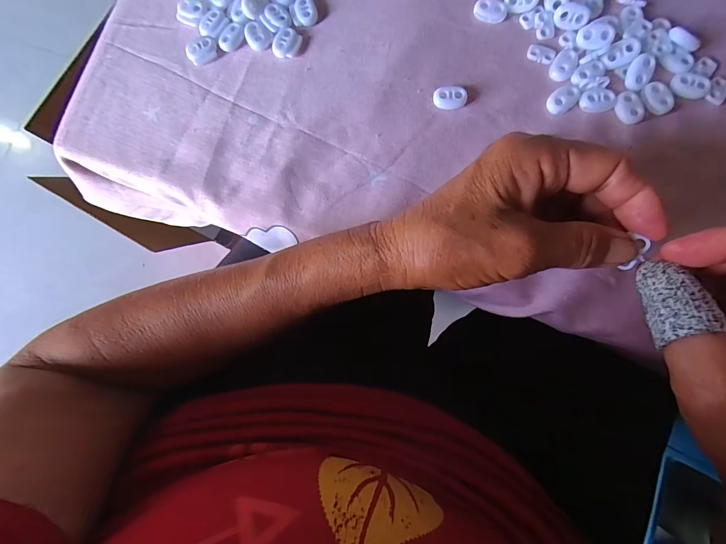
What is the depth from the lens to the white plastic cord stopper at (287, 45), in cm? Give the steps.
Edges: (272, 43), (302, 43)
Physical size across the line of sight ≈ 2.2 cm
Size in pixels = 302 - 272 = 30 px
Focal length ≈ 360 px
Depth = focal length × physical size / size in pixels = 360 × 2.2 / 30 = 26.4 cm
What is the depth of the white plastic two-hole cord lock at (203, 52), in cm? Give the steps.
Edges: (185, 51), (217, 51)
Physical size across the line of sight ≈ 2.4 cm
Size in pixels = 217 - 185 = 32 px
Depth = focal length × physical size / size in pixels = 360 × 2.4 / 32 = 27.0 cm
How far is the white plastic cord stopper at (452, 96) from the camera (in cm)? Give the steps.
Edges: (432, 98), (468, 98)
Physical size across the line of sight ≈ 2.4 cm
Size in pixels = 468 - 432 = 36 px
Depth = focal length × physical size / size in pixels = 360 × 2.4 / 36 = 24.0 cm
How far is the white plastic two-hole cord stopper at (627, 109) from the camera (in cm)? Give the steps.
Edges: (628, 90), (628, 124)
Physical size across the line of sight ≈ 2.2 cm
Size in pixels = 124 - 90 = 34 px
Depth = focal length × physical size / size in pixels = 360 × 2.2 / 34 = 23.3 cm
